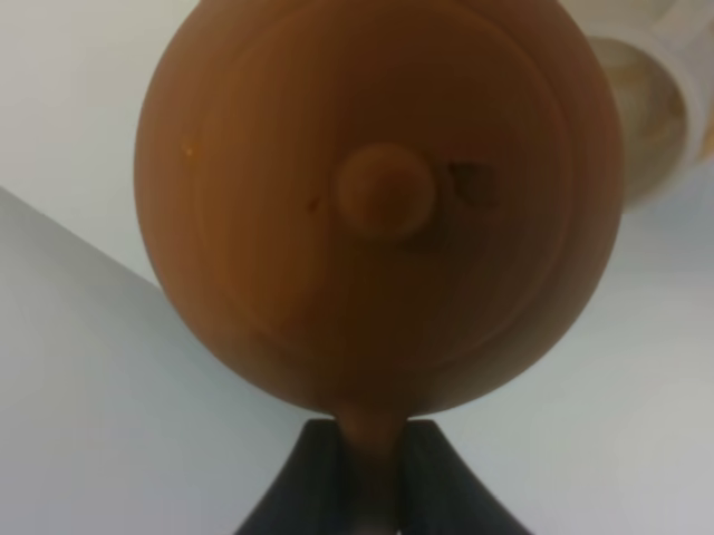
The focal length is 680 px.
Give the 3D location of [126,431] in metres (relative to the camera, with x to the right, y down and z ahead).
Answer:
(-0.121, 0.088, 0.361)

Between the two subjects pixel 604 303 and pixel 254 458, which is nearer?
pixel 604 303

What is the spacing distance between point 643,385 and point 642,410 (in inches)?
0.66

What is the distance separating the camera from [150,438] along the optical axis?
14.24 inches

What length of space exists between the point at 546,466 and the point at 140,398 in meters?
0.21

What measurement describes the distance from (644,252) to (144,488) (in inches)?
10.71

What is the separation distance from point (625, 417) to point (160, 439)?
23.1 cm

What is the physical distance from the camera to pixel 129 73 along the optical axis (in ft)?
0.93

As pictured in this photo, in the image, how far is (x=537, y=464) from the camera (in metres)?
0.34

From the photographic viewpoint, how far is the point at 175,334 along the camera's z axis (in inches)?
14.44

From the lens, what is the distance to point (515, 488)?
35.7 cm

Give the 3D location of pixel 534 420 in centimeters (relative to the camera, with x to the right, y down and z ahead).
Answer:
(8.4, 7.3, 32.0)

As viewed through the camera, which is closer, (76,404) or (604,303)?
(604,303)

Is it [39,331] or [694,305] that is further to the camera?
[39,331]

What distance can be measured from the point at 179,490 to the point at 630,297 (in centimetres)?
24.8

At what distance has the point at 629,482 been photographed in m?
0.33

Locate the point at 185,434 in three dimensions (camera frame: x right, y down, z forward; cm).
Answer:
(-9.1, 9.0, 36.3)

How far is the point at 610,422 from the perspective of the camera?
302mm

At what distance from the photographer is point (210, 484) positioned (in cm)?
36.3

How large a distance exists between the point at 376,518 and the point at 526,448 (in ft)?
0.81

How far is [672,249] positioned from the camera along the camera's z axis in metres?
0.23
